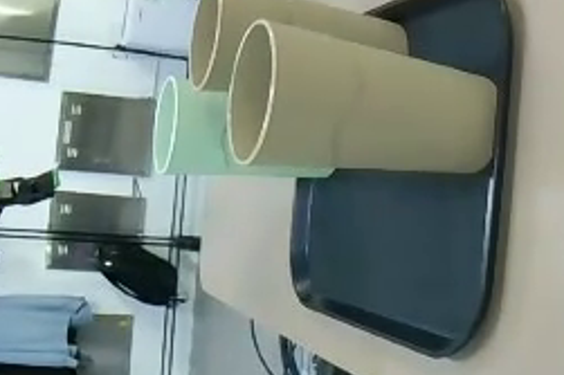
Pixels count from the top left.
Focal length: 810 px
For reaching the tray at (394,250), does the tan cup at (317,99) go up or down in the picture?
down

Is a gripper opening of 3 cm wide enough to fit around the tan cup at (317,99)? True or false?
false

Should the tray at (394,250) be moved right or left so that it lands in the horizontal middle of the photo?
left

